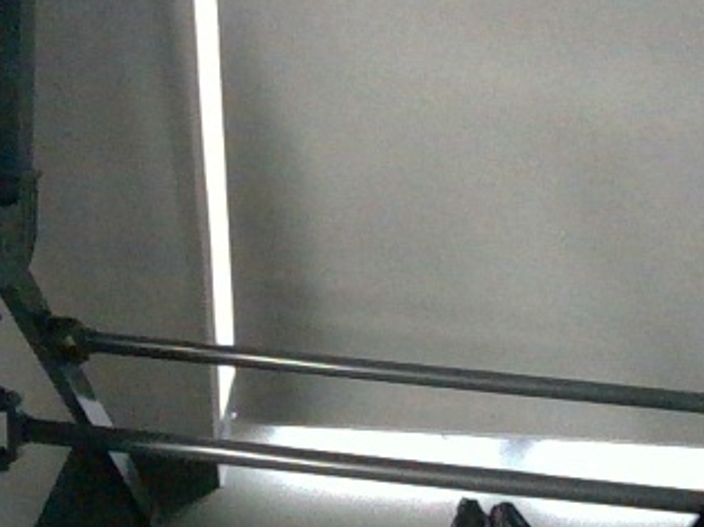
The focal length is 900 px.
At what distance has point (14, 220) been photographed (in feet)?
3.156

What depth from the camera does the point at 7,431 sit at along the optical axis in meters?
0.941

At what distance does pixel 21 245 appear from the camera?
39.00 inches

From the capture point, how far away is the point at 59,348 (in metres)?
1.104
